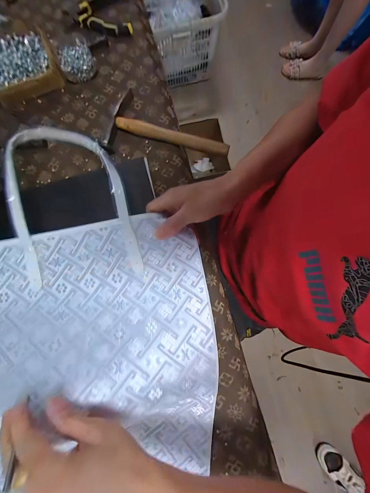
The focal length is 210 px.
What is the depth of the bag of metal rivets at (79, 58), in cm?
40.9
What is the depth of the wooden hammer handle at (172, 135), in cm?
39.0
